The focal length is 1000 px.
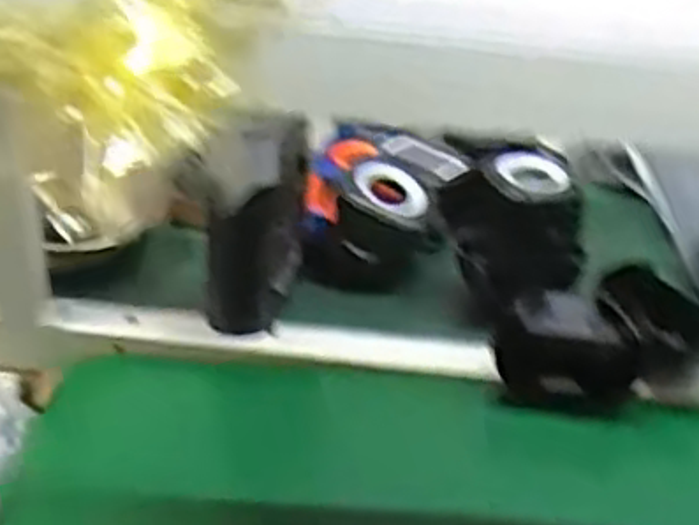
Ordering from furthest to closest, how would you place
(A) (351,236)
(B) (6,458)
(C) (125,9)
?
1. (A) (351,236)
2. (B) (6,458)
3. (C) (125,9)

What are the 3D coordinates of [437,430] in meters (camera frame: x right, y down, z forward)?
(0.081, 0.151, 0.952)

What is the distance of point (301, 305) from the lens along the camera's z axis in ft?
3.64

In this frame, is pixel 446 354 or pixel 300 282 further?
pixel 300 282

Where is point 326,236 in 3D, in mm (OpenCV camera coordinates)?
(-25, -29, 1066)

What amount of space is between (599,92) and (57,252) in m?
0.72

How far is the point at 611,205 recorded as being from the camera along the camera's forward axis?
3.802 ft

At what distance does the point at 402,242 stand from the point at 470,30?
677 millimetres

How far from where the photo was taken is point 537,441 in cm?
94.6

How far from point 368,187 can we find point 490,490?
0.33 m

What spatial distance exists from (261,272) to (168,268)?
164 mm

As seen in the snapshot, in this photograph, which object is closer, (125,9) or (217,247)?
(125,9)

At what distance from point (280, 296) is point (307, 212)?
9.7cm

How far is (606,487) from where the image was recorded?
0.98 metres

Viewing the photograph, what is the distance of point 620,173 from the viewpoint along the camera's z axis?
48.50 inches

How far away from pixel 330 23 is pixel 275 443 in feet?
2.06

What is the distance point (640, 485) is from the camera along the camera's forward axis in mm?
990

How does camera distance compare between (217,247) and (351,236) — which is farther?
(351,236)

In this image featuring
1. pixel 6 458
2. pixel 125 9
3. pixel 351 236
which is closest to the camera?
pixel 125 9

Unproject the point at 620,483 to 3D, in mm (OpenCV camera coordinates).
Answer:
(255, 204, 982)

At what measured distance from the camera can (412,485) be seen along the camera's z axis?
95.8cm

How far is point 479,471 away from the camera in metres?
0.96

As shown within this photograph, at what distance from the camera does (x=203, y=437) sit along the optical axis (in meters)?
0.95
